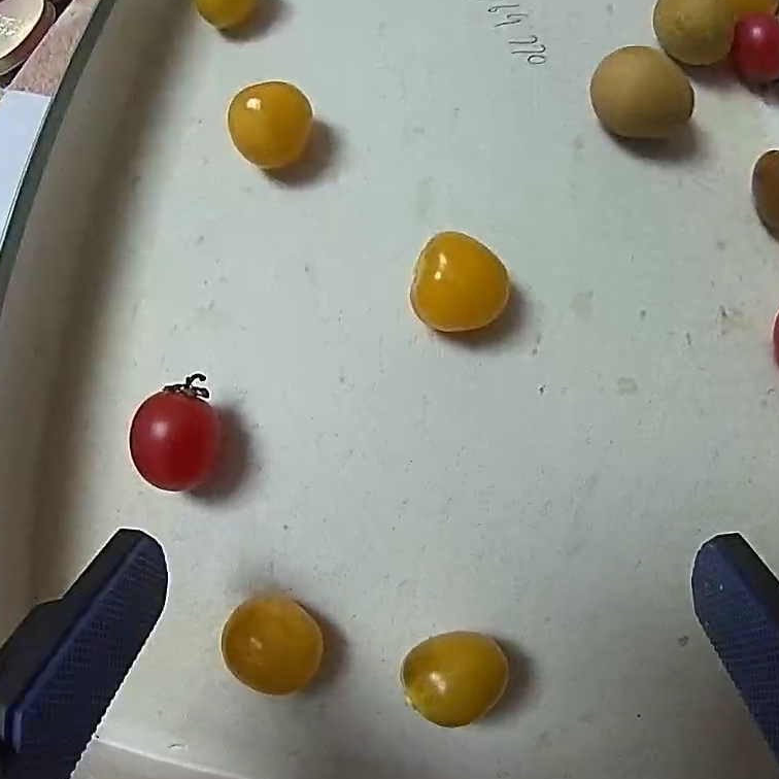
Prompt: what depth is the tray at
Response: 0.14 m

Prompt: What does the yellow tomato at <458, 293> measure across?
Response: 0.02 m

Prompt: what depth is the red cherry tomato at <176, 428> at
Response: 0.13 m

